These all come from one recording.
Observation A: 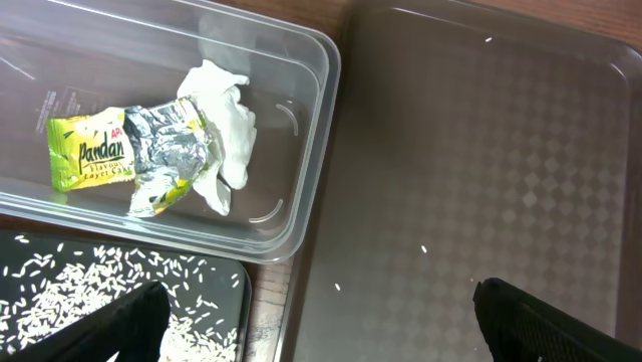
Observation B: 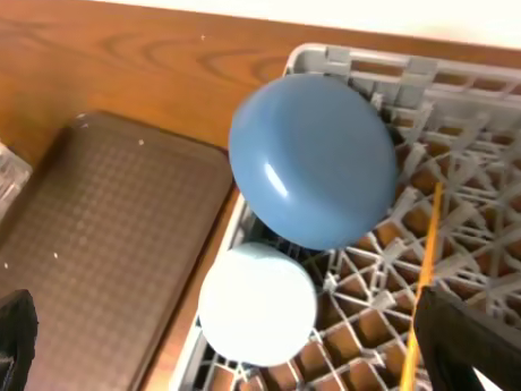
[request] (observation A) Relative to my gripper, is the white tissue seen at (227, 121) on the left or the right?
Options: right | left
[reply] left
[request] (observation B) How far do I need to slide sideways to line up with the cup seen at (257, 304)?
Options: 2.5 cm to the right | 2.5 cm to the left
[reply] 2.5 cm to the right
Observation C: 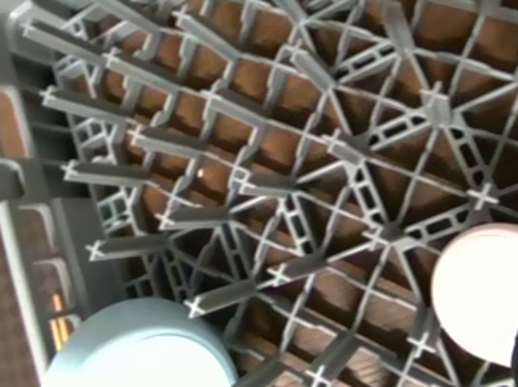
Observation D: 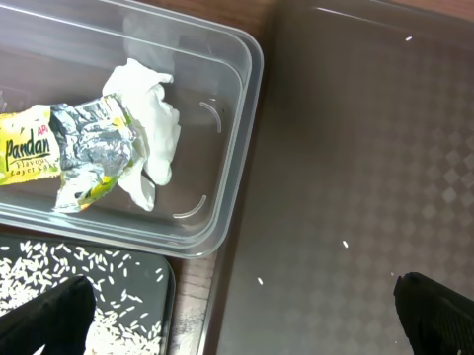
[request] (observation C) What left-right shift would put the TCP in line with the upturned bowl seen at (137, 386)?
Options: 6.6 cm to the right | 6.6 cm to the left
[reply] 6.6 cm to the left
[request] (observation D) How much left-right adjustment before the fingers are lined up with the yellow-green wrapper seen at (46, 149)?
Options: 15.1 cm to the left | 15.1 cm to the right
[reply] 15.1 cm to the left
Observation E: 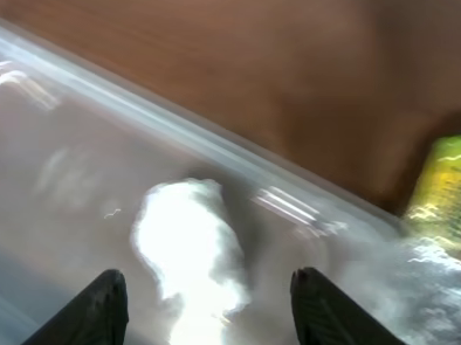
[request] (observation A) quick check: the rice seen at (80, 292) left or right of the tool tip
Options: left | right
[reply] left
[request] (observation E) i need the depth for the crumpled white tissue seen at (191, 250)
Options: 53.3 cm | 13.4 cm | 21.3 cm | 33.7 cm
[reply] 21.3 cm
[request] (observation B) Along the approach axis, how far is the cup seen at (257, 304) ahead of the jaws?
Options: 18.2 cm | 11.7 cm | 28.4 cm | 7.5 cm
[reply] 18.2 cm
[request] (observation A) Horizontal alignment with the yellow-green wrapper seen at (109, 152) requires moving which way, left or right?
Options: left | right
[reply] left
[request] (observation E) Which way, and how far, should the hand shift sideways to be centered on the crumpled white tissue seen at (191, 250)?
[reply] 1.0 cm to the left
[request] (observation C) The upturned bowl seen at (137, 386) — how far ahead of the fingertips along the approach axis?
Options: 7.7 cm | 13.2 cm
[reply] 13.2 cm
